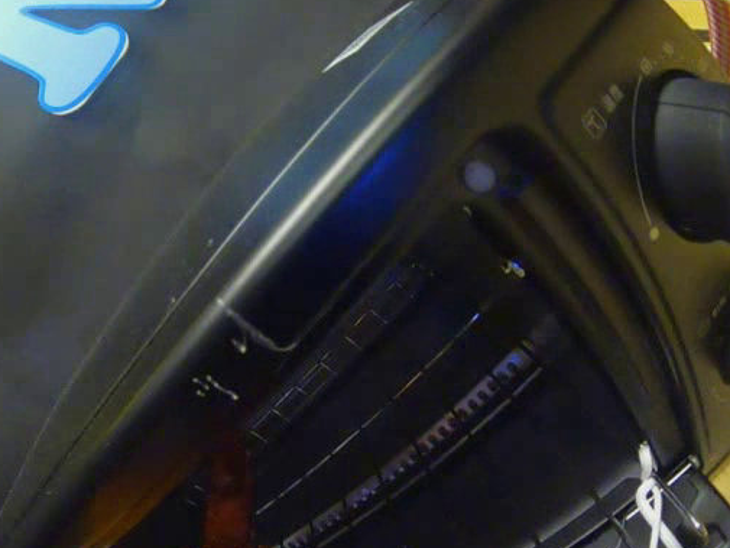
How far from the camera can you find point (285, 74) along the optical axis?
37.4cm

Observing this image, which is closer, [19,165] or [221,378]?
[221,378]

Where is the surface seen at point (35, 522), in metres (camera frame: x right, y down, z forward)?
(-0.067, 0.059, 0.066)

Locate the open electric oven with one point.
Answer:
(443, 305)

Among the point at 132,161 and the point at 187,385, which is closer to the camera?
the point at 187,385

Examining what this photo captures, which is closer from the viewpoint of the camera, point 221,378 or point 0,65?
point 221,378

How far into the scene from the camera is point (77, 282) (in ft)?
1.254

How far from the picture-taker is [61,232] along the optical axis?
1.199 ft

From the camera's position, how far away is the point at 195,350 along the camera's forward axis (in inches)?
2.46

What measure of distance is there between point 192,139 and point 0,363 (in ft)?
1.126

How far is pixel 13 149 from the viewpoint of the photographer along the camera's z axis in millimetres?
329

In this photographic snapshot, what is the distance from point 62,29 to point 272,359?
44.8 cm

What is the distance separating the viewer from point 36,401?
40.9cm

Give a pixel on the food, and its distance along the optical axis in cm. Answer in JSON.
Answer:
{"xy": [226, 537], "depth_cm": 9.6}

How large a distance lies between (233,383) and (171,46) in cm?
40.1

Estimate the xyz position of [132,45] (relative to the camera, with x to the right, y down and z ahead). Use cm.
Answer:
(-18.2, -24.8, 33.8)

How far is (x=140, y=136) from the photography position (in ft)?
1.195

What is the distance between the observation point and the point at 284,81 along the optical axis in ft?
1.233

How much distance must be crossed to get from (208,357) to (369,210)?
0.033 metres
